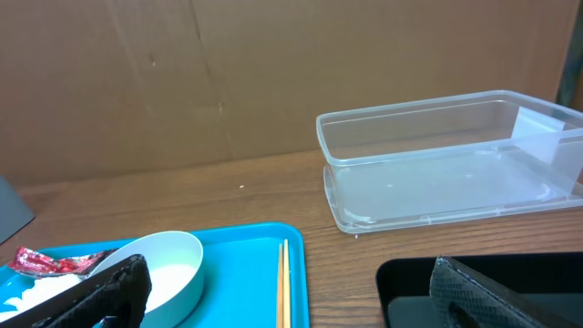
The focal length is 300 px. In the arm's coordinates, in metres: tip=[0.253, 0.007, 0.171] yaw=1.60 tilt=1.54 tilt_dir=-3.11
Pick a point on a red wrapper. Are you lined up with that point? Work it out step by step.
Red wrapper: at (33, 264)
Where the gripper would land if it went straight down: below the image
Offset right in the image: about -0.349 m
Offset up in the image: about 0.200 m
Image right, in the arm's axes = (cos(yaw), sin(yaw)) = (cos(1.60), sin(1.60)) = (-0.029, 1.000)
Image up, in the arm's axes = (-sin(yaw), cos(yaw)) = (-1.000, -0.029)
Move = offset right * image right + offset up * image up = -0.349 * (-0.029, 1.000) + 0.200 * (-1.000, -0.029) = (-0.190, -0.355) m
Goal = tip + move = (0.253, 0.007) + (-0.190, -0.355) = (0.063, -0.348) m
Length of the move = sqrt((-0.190)^2 + (-0.355)^2) = 0.403 m
Lined up (within 0.02 m)? 0.403 >= 0.02, so no
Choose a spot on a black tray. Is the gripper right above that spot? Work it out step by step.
Black tray: at (543, 276)
Where the gripper would land if it went straight down: below the image
Offset right in the image: about 0.199 m
Offset up in the image: about 0.116 m
Image right, in the arm's axes = (cos(yaw), sin(yaw)) = (cos(1.60), sin(1.60)) = (-0.029, 1.000)
Image up, in the arm's axes = (-sin(yaw), cos(yaw)) = (-1.000, -0.029)
Move = offset right * image right + offset up * image up = 0.199 * (-0.029, 1.000) + 0.116 * (-1.000, -0.029) = (-0.122, 0.196) m
Goal = tip + move = (0.253, 0.007) + (-0.122, 0.196) = (0.131, 0.203) m
Length of the move = sqrt((-0.122)^2 + 0.196^2) = 0.231 m
Lined up (within 0.02 m)? 0.231 >= 0.02, so no
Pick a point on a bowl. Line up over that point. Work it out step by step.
Bowl: at (170, 249)
Where the gripper would land if it went straight down: below the image
Offset right in the image: about -0.169 m
Offset up in the image: about 0.202 m
Image right, in the arm's axes = (cos(yaw), sin(yaw)) = (cos(1.60), sin(1.60)) = (-0.029, 1.000)
Image up, in the arm's axes = (-sin(yaw), cos(yaw)) = (-1.000, -0.029)
Move = offset right * image right + offset up * image up = -0.169 * (-0.029, 1.000) + 0.202 * (-1.000, -0.029) = (-0.197, -0.175) m
Goal = tip + move = (0.253, 0.007) + (-0.197, -0.175) = (0.056, -0.168) m
Length of the move = sqrt((-0.197)^2 + (-0.175)^2) = 0.264 m
Lined up before the move (within 0.02 m)? 0.264 >= 0.02, so no
